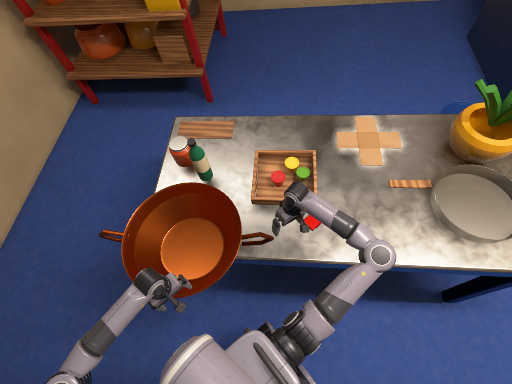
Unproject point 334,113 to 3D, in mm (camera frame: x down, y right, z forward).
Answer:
(-705, 705, 2560)

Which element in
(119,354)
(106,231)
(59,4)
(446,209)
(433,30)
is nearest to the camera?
(106,231)

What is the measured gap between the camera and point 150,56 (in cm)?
256.5

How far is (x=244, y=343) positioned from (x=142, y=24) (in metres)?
2.725

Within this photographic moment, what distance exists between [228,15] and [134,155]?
2199mm

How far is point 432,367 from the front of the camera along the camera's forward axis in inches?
62.39

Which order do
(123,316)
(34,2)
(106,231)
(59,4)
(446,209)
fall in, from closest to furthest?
1. (123,316)
2. (106,231)
3. (446,209)
4. (59,4)
5. (34,2)

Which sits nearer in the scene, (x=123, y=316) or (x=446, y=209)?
(x=123, y=316)

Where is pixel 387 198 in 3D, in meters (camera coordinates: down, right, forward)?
(0.028, 0.572, 1.239)

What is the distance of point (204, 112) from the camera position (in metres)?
2.712

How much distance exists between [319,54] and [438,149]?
81.16 inches

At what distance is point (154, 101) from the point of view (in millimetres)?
2850

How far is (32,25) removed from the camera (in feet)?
6.978

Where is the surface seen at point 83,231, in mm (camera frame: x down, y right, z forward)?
(305, -1333, 2201)

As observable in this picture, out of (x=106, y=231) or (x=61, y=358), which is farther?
(x=61, y=358)

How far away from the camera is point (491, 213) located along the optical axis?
116.0 cm

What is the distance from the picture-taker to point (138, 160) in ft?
8.193

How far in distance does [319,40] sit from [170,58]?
5.419 ft

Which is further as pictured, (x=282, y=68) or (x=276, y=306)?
(x=282, y=68)

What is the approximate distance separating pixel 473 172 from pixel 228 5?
11.089 ft

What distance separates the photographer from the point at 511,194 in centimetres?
117.8

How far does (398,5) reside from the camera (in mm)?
3273

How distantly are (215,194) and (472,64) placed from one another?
9.709 feet
